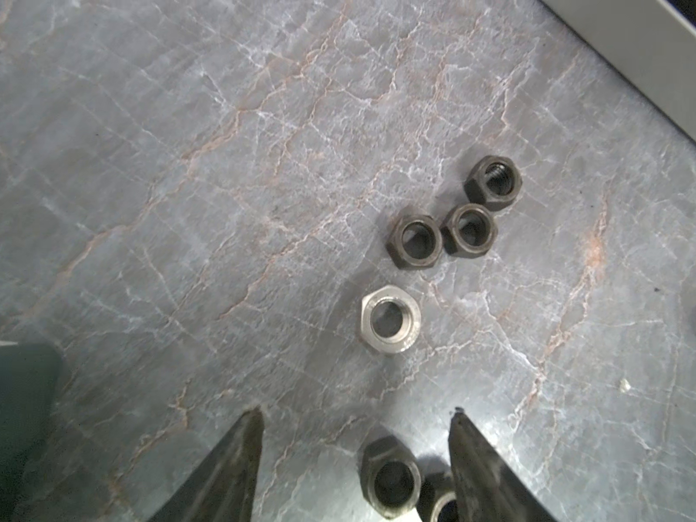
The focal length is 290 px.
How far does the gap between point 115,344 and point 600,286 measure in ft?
0.695

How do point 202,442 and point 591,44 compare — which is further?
point 591,44

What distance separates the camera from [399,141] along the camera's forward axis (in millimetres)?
136

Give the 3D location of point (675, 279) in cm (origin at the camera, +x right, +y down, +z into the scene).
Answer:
(16.5, 0.9, 14.2)

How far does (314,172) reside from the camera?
0.130 meters

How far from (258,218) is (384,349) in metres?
0.072

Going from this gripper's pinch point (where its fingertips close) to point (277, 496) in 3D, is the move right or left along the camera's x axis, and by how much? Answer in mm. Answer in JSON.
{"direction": "left", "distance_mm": 28}

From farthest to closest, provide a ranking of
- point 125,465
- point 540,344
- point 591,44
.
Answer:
point 591,44, point 540,344, point 125,465

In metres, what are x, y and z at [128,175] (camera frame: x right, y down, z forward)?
(-0.090, -0.033, 0.122)

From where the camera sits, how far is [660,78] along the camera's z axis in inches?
5.68

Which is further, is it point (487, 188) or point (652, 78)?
point (652, 78)

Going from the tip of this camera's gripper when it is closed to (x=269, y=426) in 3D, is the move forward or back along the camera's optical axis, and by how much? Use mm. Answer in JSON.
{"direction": "forward", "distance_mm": 20}

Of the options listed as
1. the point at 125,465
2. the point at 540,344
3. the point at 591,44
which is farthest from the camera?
the point at 591,44

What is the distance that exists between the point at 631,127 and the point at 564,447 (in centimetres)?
15.7

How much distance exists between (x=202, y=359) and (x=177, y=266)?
3.6 cm

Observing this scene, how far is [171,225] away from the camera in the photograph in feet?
0.397

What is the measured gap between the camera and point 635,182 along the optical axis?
147mm

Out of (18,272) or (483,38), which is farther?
(483,38)

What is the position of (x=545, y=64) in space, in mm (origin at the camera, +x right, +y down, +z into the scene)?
(105, -98, 151)

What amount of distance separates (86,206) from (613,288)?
0.773 feet

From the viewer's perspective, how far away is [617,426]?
129 millimetres

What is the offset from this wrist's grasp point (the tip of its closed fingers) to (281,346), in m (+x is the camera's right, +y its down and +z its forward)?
(-0.028, -0.017, 0.024)

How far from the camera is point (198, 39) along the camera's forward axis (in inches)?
5.23

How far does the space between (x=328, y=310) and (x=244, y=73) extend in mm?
107

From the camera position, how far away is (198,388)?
0.374ft

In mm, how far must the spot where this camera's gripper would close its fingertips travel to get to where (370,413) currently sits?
27

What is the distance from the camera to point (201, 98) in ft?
0.425
